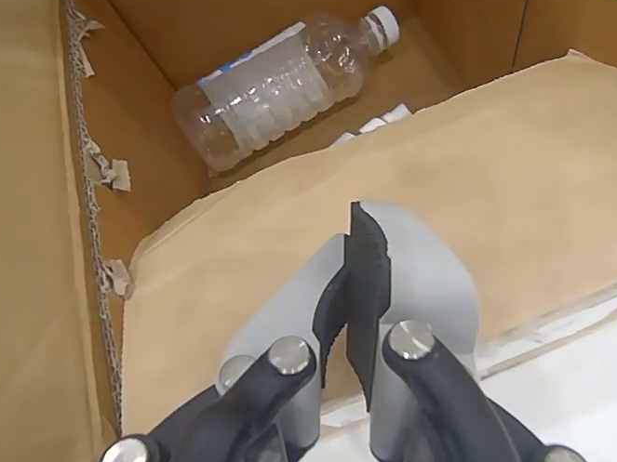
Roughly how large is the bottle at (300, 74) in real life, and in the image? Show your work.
True span ≈ 18.1 cm
Opposite edges: (188, 138), (396, 20)
Span in pixels = sqrt((396 - 188)^2 + (138 - 20)^2) = 239 px
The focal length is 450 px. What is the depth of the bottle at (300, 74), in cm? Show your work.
Distance = focal length * true span / span in pixels = 450 * 18.1 / 239 = 34.1 cm
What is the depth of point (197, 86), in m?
0.333
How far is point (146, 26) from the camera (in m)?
0.304
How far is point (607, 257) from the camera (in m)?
0.138
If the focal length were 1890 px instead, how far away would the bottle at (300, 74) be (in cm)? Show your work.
Distance = focal length * true span / span in pixels = 1890 * 18.1 / 239 = 143.1 cm
